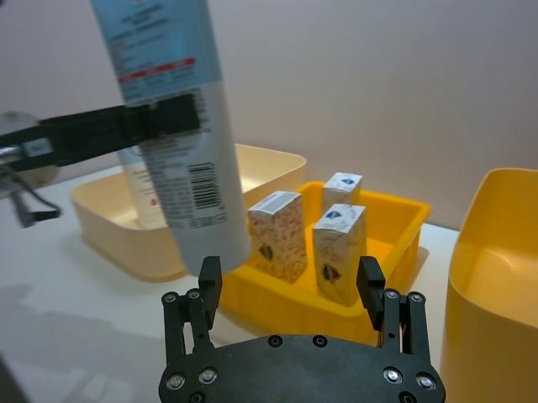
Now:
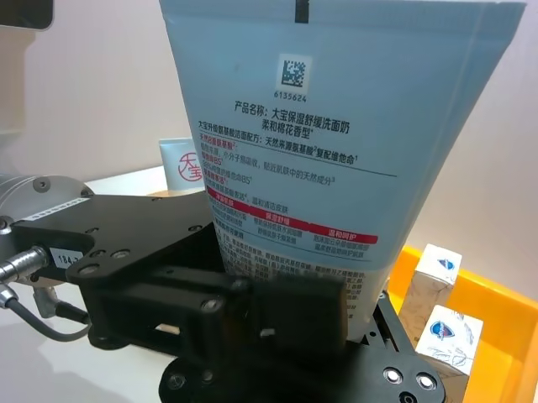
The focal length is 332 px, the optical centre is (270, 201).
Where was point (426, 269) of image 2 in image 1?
[331, 186]
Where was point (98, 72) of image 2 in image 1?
[45, 79]
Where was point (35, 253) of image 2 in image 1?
[14, 146]
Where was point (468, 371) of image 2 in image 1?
[347, 231]
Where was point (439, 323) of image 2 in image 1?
[332, 212]
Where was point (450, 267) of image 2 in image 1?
[350, 183]
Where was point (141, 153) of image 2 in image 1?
hidden
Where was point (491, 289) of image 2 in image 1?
[389, 200]
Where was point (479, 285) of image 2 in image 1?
[380, 199]
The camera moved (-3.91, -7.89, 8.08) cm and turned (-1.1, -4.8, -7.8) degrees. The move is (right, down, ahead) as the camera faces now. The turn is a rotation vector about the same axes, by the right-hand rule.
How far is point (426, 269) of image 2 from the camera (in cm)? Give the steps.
Same point in image 1: (331, 186)
Lens distortion: small
Without the rotation = (331, 186) rotated by (1.1, 4.8, 7.8) degrees = (362, 190)
Parallax in y = 190 - 269 = -79 px
Pixels from centre = 190 - 201 = -11 px
Depth = (focal length * move down - pixels from centre * move ahead) / parallax = (332 * (-7.89) - (-11) * 8.08) / (-79) = (-2619.48 - (-88.88)) / (-79) = -2530.6 / (-79) = 32.0 cm
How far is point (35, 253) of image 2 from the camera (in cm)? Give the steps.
Same point in image 1: (14, 146)
Lens distortion: small
Without the rotation = (14, 146) rotated by (1.1, 4.8, 7.8) degrees = (64, 112)
Parallax in y = 112 - 253 = -141 px
Pixels from centre = 112 - 201 = -89 px
Depth = (focal length * move down - pixels from centre * move ahead) / parallax = (332 * (-7.89) - (-89) * 8.08) / (-141) = (-2619.48 - (-719.12)) / (-141) = -1900.36 / (-141) = 13.5 cm
